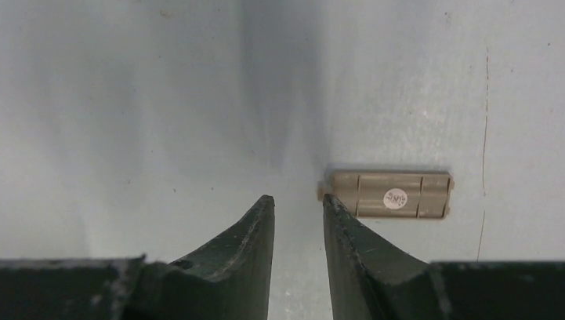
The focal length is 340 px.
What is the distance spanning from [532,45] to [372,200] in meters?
0.092

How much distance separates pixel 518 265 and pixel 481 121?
129 millimetres

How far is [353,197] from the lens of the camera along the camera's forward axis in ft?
0.527

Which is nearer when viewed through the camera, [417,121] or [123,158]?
[417,121]

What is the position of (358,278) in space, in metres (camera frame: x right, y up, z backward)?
(0.015, -0.023, -0.063)

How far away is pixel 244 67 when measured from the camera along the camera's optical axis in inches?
5.75

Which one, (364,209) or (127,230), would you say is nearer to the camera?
(364,209)

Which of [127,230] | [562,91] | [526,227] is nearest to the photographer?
[562,91]

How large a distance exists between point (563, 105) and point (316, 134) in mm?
106

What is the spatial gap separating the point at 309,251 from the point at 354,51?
0.332ft

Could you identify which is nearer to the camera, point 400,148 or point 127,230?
point 400,148

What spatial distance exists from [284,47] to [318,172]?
58 millimetres

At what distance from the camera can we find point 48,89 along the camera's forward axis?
0.160 metres

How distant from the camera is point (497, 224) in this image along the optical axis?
15.8 cm

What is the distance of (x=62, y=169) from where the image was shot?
0.174 metres

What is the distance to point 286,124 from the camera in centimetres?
15.3

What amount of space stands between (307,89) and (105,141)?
3.95 inches

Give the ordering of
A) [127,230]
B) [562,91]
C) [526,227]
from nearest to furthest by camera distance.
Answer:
[562,91]
[526,227]
[127,230]

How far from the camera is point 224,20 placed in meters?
0.140

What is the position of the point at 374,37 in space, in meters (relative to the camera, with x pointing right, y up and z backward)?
(0.037, 0.050, -0.136)

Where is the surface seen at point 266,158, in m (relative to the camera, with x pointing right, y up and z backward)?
(-0.007, 0.001, -0.160)

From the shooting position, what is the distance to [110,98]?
0.158 m

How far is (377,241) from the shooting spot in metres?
0.091
